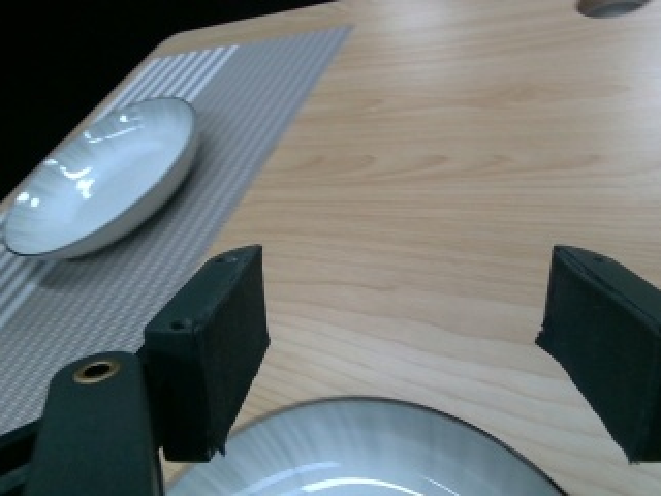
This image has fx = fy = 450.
| the white dark-rimmed plate at (x=104, y=174) depth estimate | 437 millimetres |
| the point at (x=238, y=110) or the point at (x=135, y=377) farther away | The point at (x=238, y=110) |
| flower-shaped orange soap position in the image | No flower-shaped orange soap in view |
